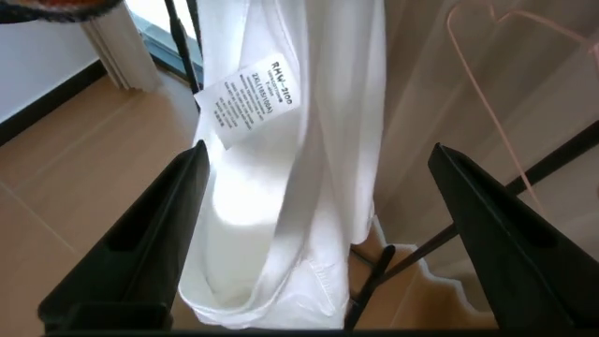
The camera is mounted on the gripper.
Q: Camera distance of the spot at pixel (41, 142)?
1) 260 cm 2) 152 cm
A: 2
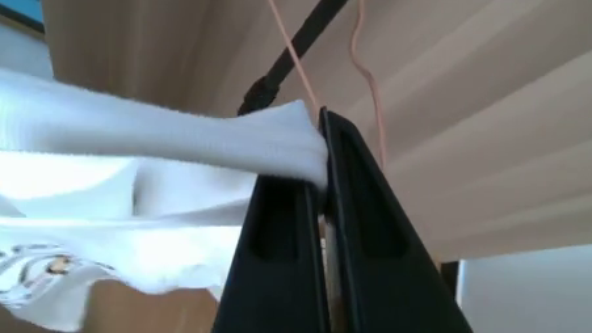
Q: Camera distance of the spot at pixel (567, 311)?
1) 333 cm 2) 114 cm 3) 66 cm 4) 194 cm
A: 2
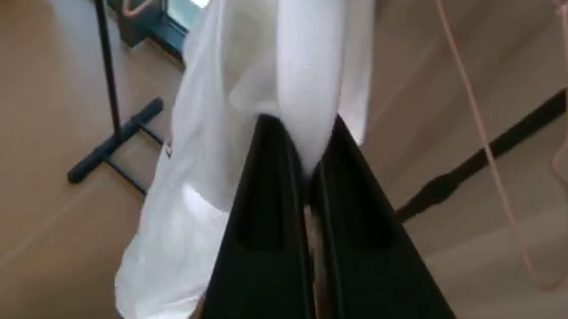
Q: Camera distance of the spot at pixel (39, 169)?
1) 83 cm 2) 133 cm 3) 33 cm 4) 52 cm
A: 2
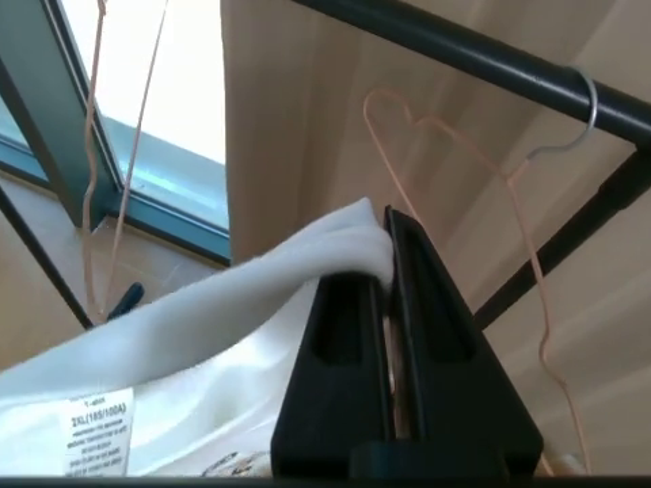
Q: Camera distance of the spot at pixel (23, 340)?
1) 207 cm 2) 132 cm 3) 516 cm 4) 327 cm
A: 2
